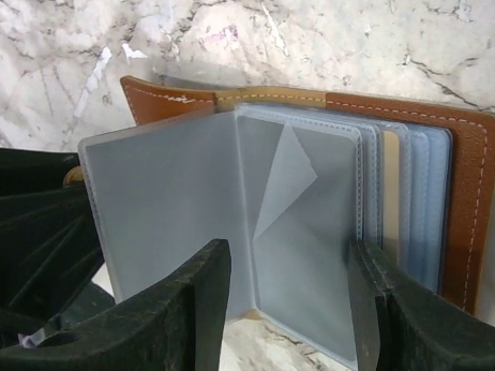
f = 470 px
Q: Say how far the tool tip is from the brown card holder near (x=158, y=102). Measure in centimeters. A rough figure will do.
A: Approximately 8 cm.
